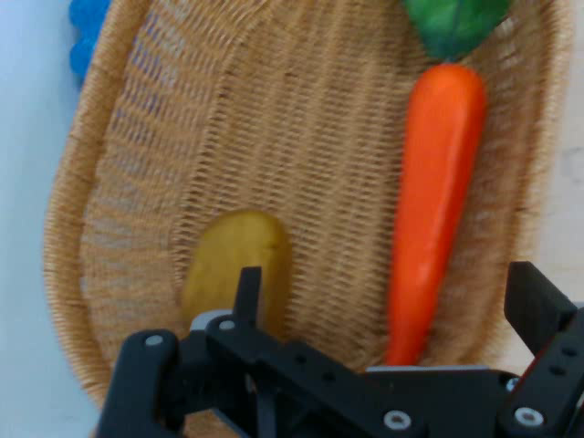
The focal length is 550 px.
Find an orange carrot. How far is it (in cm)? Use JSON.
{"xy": [437, 196], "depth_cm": 29.8}
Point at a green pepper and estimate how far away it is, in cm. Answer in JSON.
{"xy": [453, 21], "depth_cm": 30.5}
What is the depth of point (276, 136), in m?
0.369
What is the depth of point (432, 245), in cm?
29.6
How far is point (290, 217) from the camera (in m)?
0.352
